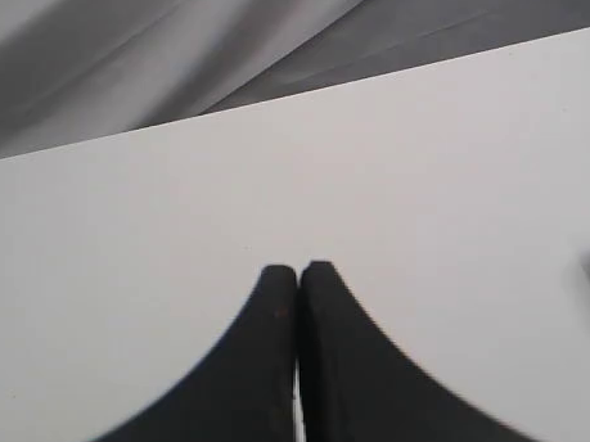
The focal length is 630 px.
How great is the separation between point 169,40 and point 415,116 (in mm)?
654

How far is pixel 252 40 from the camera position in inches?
43.76

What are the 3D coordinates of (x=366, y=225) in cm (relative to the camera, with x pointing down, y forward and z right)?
(0.3, 45.4, 5.1)

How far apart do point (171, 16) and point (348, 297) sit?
1049 millimetres

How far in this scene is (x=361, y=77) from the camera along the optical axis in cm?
118.0

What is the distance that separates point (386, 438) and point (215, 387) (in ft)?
0.074

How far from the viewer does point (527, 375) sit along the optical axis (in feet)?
1.068

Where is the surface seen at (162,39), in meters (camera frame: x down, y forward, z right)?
(-0.318, 1.083, -0.232)

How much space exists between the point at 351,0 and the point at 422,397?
1101 mm

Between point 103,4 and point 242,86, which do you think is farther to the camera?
point 242,86

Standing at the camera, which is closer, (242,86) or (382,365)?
(382,365)

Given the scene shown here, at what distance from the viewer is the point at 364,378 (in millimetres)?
79

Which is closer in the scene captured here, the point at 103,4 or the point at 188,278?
the point at 188,278

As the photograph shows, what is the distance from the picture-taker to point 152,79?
1.121 m

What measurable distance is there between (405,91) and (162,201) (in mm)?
255

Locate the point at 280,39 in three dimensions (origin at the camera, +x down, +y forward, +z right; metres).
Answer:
(-0.328, 1.117, -0.025)

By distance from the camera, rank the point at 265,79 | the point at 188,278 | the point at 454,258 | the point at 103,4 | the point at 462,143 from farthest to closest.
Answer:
1. the point at 265,79
2. the point at 103,4
3. the point at 462,143
4. the point at 188,278
5. the point at 454,258

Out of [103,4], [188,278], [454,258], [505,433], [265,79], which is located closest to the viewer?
[505,433]

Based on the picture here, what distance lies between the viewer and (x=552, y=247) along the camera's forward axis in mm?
393

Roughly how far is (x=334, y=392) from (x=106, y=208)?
52.5 centimetres

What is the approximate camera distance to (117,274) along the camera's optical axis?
1.585 feet

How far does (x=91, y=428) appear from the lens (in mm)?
369

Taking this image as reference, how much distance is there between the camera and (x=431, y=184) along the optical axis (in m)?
0.477
